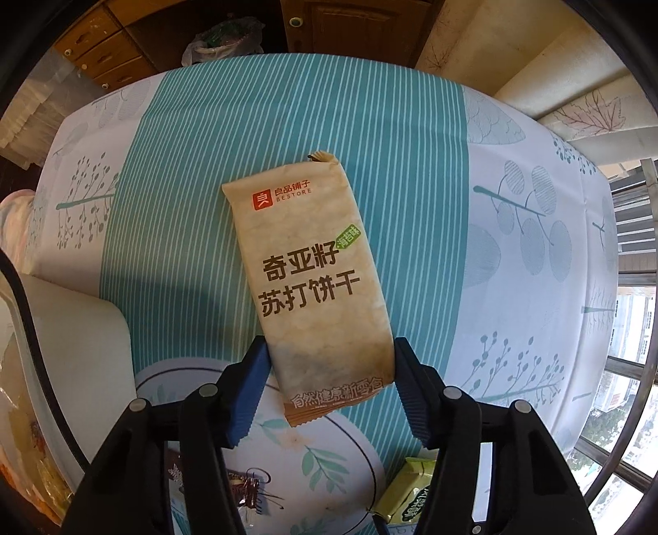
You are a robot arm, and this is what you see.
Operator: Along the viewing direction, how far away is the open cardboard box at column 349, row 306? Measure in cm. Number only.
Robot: no open cardboard box in this image
Operator: Depth of the teal-striped tablecloth at column 287, row 123 from the viewer? Measure in cm. Number only.
Robot: 12.5
Operator: Say how far the spot at column 173, row 374 is from the tan cracker packet at column 309, row 268. Measure in cm. Number only.
Robot: 10.9
